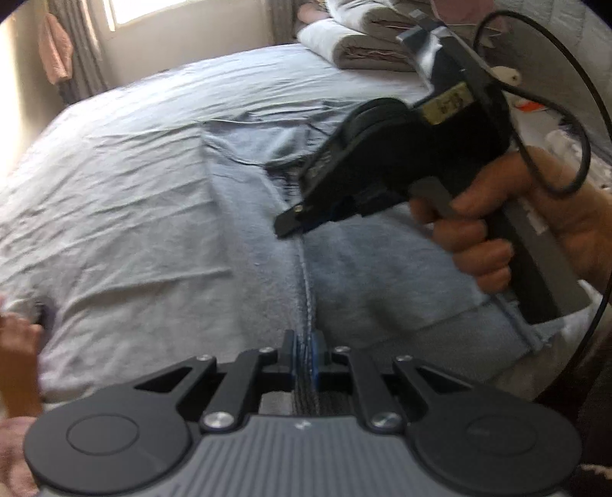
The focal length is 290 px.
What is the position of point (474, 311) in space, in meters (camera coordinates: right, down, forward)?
(0.142, 0.035, 0.204)

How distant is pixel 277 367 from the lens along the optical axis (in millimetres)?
97

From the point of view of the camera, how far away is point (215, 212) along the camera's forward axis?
306 millimetres

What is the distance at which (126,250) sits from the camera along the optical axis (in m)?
0.283

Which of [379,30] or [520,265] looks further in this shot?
[379,30]

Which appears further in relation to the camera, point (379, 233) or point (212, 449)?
point (379, 233)

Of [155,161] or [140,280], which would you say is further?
[155,161]

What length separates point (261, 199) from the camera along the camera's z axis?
275mm

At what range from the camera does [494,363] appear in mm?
174

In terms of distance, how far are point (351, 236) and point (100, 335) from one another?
258 millimetres

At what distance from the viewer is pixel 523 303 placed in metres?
0.127

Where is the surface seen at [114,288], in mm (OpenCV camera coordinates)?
(-188, 20, 243)

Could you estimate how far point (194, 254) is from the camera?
26.9 centimetres

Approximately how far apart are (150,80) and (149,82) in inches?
2.61

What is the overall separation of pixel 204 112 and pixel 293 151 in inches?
12.95

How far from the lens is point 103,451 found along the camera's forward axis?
0.133 ft

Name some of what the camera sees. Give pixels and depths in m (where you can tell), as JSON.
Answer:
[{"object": "pink towel", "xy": [56, 49]}, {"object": "light grey-blue sweatshirt", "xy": [362, 267], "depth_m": 0.239}]

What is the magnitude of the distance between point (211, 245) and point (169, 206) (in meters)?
0.106
